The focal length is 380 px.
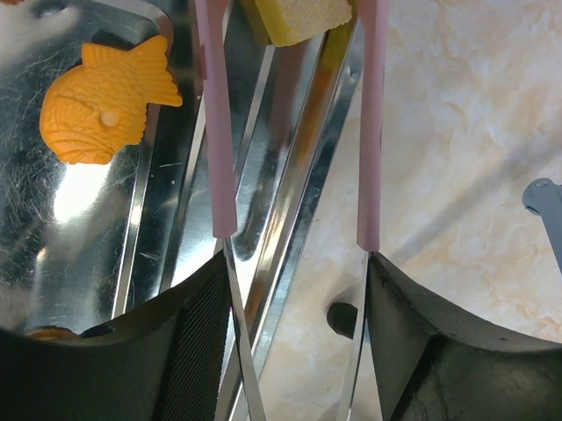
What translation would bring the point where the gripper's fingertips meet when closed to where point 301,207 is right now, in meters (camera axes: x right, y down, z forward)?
(0.005, -0.021, 0.062)

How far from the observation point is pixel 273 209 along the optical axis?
20.7 cm

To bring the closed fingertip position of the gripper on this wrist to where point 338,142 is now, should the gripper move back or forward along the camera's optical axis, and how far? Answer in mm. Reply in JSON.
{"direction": "forward", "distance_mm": 52}

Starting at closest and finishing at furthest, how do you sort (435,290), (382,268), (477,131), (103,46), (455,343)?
(455,343)
(382,268)
(103,46)
(477,131)
(435,290)

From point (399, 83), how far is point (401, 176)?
0.172ft

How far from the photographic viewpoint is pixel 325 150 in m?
0.201

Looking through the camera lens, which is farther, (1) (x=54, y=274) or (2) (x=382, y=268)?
(1) (x=54, y=274)

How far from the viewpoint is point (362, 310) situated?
0.238 metres

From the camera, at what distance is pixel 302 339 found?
0.248 metres

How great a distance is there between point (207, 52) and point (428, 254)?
0.183 metres

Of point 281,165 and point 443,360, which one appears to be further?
point 281,165

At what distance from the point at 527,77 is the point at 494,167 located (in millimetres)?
55

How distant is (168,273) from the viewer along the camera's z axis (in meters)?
0.207

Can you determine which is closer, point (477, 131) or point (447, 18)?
point (447, 18)

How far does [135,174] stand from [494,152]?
0.206 m

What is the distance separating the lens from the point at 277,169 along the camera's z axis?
0.200m

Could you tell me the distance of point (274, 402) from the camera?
26.4 centimetres

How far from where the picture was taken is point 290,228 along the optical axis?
214 mm

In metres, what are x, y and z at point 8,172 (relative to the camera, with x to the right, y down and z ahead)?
(-0.119, -0.017, 0.170)

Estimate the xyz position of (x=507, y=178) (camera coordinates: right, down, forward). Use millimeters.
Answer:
(147, -21, 237)

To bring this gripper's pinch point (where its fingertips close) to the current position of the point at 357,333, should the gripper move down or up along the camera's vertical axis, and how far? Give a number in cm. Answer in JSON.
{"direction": "down", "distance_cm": 5.8}

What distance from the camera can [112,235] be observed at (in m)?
0.192

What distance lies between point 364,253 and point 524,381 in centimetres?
18.5

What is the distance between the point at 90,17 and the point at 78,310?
0.464 feet

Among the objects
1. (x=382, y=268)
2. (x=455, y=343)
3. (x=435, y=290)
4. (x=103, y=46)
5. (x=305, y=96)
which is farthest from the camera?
(x=435, y=290)

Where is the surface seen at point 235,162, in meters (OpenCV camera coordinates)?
(-0.022, -0.024, 0.193)

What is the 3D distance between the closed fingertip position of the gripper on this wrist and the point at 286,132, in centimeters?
7.3
